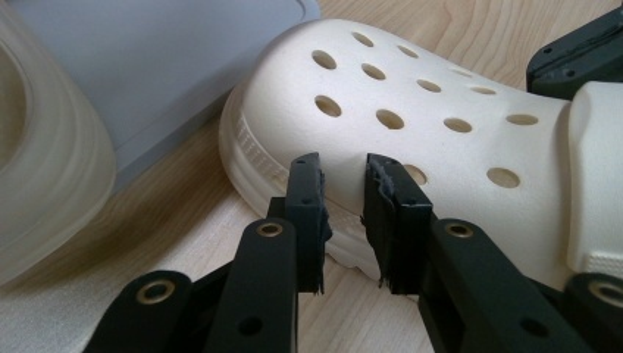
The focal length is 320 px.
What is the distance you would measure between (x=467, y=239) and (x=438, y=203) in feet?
0.079

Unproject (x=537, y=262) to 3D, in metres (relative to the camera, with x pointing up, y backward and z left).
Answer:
(-0.023, -0.083, -0.059)

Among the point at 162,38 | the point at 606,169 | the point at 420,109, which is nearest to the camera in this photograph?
the point at 606,169

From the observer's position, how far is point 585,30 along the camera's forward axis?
0.433 ft

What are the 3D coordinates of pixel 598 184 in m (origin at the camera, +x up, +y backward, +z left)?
(-0.002, -0.078, -0.071)

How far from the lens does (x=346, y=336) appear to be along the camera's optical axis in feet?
0.472

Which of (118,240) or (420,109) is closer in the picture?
(420,109)

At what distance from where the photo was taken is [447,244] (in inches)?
2.54

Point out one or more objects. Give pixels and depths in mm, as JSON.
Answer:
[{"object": "clog", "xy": [412, 94], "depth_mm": 103}]

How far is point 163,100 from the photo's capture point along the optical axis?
6.11 inches

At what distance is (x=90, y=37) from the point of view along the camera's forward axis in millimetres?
158

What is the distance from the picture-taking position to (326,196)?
10.0cm

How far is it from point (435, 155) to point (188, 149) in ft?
0.383

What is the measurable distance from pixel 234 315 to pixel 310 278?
1.22 inches

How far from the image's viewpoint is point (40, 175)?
88 millimetres

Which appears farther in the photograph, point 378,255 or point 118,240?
point 118,240

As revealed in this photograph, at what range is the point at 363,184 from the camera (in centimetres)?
9.6
